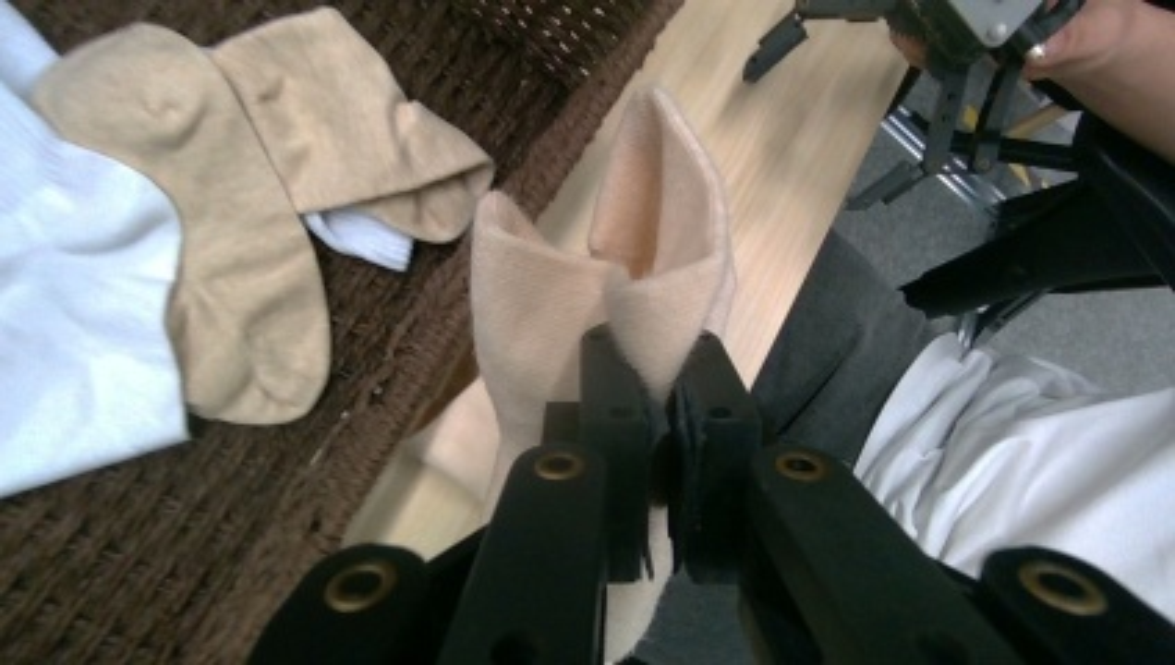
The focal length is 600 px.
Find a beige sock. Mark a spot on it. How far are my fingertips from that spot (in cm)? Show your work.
Where the fingertips would meet: at (639, 372), depth: about 11.4 cm
Beige sock: at (137, 98), depth: about 22.6 cm
Forward = object depth - fingertip depth = 22.6 - 11.4 = 11.2 cm
Right of the fingertips: about -18.0 cm
Down from the fingertips: about -9.6 cm
Straight-line distance = sqrt(forward^2 + right^2 + down^2) = sqrt(11.2^2 + (-18.0)^2 + (-9.6)^2) = 23.3 cm
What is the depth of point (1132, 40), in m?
0.312
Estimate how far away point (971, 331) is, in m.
1.280
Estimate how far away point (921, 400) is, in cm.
46.3
